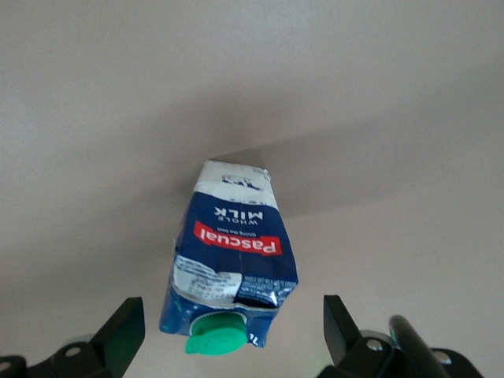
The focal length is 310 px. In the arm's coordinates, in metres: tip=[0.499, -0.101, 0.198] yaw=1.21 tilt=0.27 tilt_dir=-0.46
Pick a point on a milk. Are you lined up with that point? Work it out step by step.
Milk: pixel (233, 252)
Spot straight below the gripper: (233, 299)
Error right in the picture: about -0.002 m
Error up in the picture: about 0.013 m
Picture right, in the arm's axes = (cos(yaw), sin(yaw)) = (cos(1.21), sin(1.21)) = (0.353, 0.936)
Picture up, in the arm's axes = (-sin(yaw), cos(yaw)) = (-0.936, 0.353)
Move = error right * picture right + error up * picture up = -0.002 * (0.353, 0.936) + 0.013 * (-0.936, 0.353) = (-0.013, 0.003) m
Goal = tip + move = (0.499, -0.101) + (-0.013, 0.003) = (0.486, -0.098) m
Length of the move = sqrt((-0.013)^2 + 0.003^2) = 0.013 m
Lined up (within 0.02 m)? 0.013 < 0.02, so yes
